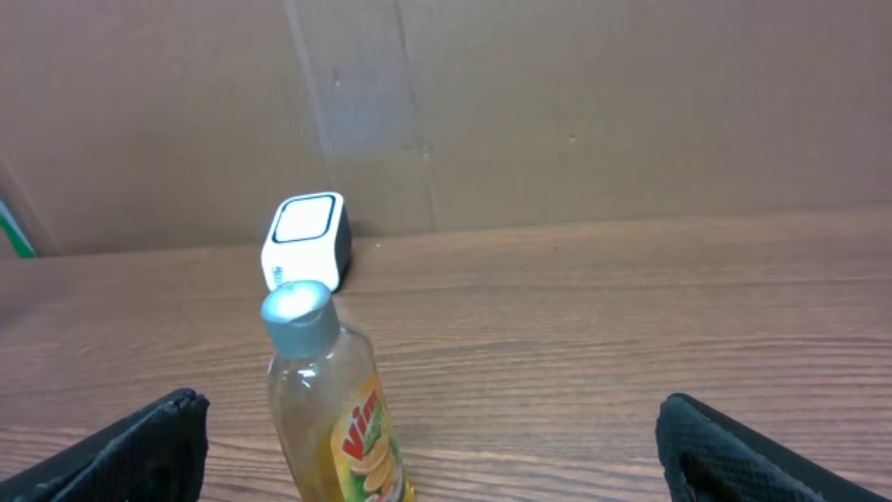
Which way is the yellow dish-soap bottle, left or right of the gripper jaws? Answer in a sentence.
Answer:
Measured against the claw, the yellow dish-soap bottle lies left.
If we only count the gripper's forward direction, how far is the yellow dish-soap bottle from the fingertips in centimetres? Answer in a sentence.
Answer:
The yellow dish-soap bottle lies ahead of the gripper tips, along the gripper axis, by 9.2 cm.
